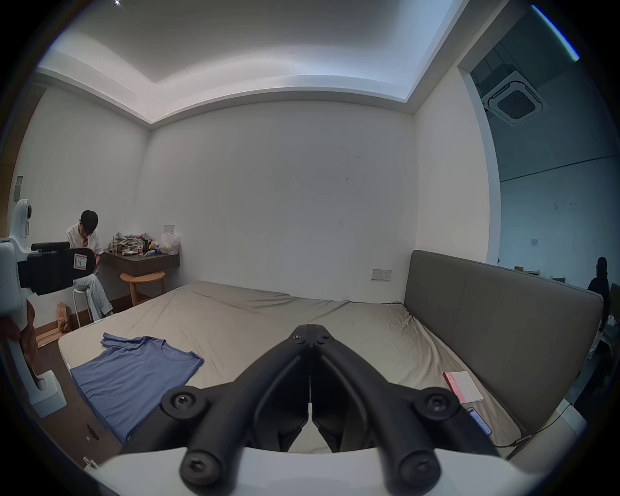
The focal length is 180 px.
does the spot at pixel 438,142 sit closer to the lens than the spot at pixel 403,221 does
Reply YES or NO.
YES.
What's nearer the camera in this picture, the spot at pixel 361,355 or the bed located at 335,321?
The spot at pixel 361,355.
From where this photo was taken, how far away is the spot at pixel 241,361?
Approximately 2.2 ft.
